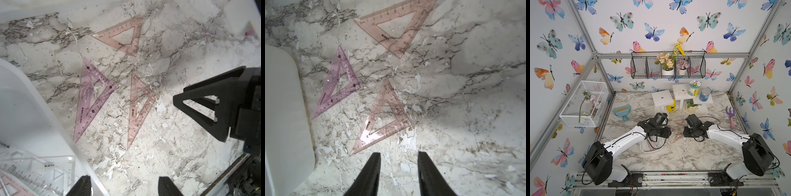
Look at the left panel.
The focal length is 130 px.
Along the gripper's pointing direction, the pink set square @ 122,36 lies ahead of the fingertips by 208 millimeters.
